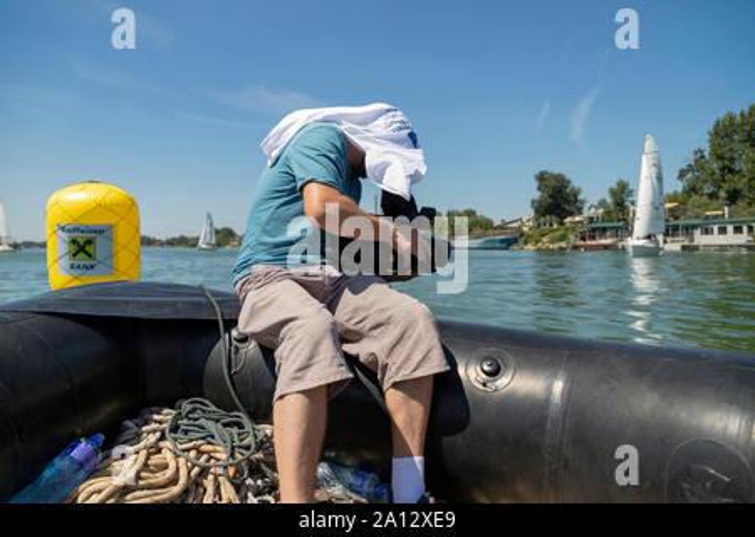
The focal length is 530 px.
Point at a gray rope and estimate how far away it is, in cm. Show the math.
Position in the image: (215, 420)
Opposite edges: (203, 286), (229, 479)
Size in pixels = sqrt((229 - 203)^2 + (479 - 286)^2) = 195 px
Physical size ≈ 59.0 cm
Depth = focal length * physical size / size in pixels = 530 * 59.0 / 195 = 160.4 cm
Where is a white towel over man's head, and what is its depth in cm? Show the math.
Position in the image: (368, 136)
Opposite edges: (282, 119), (423, 158)
Size in pixels = sqrt((423 - 282)^2 + (158 - 119)^2) = 146 px
Physical size ≈ 45.2 cm
Depth = focal length * physical size / size in pixels = 530 * 45.2 / 146 = 164.1 cm
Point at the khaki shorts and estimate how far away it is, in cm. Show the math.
Position in the image: (336, 328)
Opposite edges: (242, 306), (442, 351)
Size in pixels = sqrt((442 - 242)^2 + (351 - 306)^2) = 205 px
Physical size ≈ 55.4 cm
Depth = focal length * physical size / size in pixels = 530 * 55.4 / 205 = 143.2 cm
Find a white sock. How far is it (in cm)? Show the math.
Position in the image: (408, 479)
Opposite edges: (403, 502), (411, 457)
Size in pixels = sqrt((411 - 403)^2 + (502 - 457)^2) = 46 px
Physical size ≈ 11.8 cm
Depth = focal length * physical size / size in pixels = 530 * 11.8 / 46 = 136.0 cm
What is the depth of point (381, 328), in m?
1.462
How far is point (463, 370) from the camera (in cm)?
153.7
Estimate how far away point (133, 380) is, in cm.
180.0
